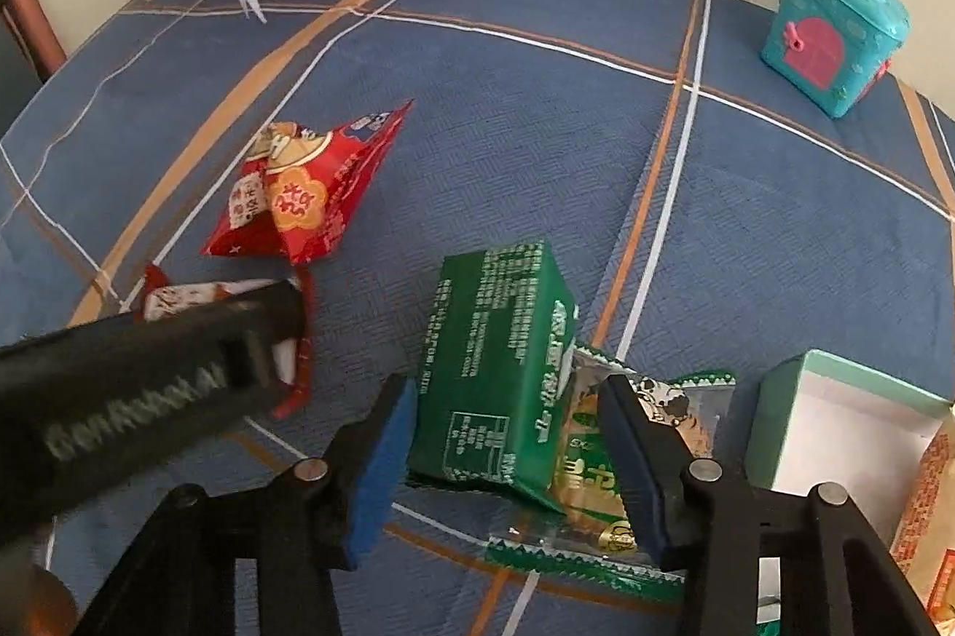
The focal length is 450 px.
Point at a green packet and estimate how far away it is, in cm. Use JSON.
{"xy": [496, 353], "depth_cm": 11.3}
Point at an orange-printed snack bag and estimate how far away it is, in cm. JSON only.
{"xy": [302, 183], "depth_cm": 12.5}
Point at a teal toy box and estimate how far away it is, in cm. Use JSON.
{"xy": [836, 31], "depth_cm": 17.4}
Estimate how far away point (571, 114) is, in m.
0.198
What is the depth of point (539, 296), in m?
0.117
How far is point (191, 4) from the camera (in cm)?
29.2
